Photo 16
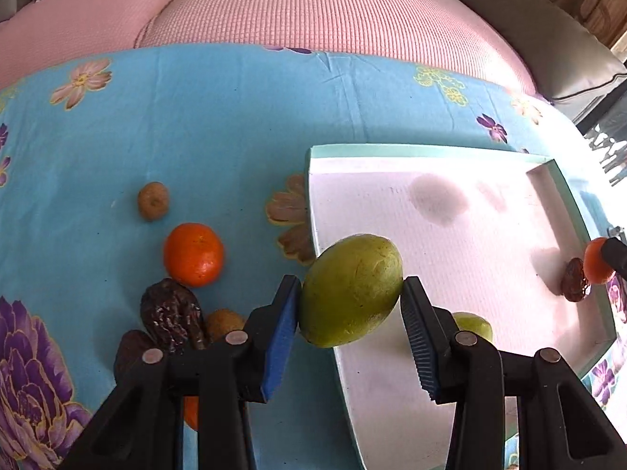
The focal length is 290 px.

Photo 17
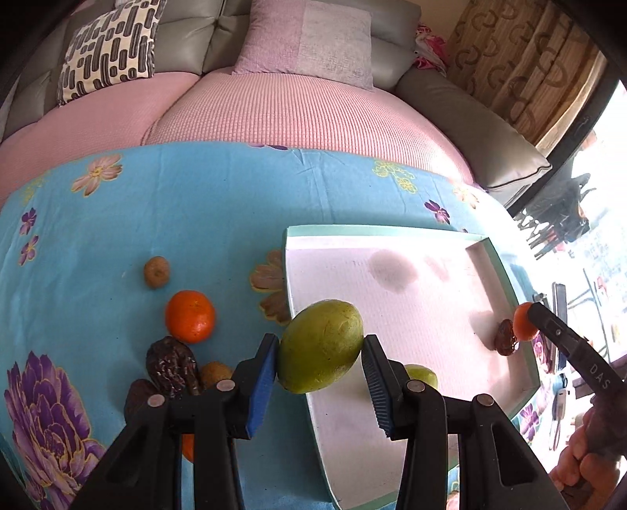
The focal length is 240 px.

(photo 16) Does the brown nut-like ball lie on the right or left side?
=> left
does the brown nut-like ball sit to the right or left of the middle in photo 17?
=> left
